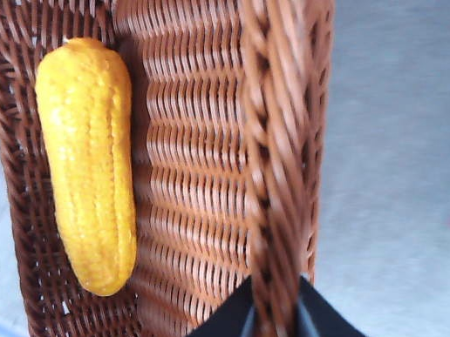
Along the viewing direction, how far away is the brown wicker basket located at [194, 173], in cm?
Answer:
About 19.4 cm
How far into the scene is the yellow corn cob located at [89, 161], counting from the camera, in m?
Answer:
About 0.207 m
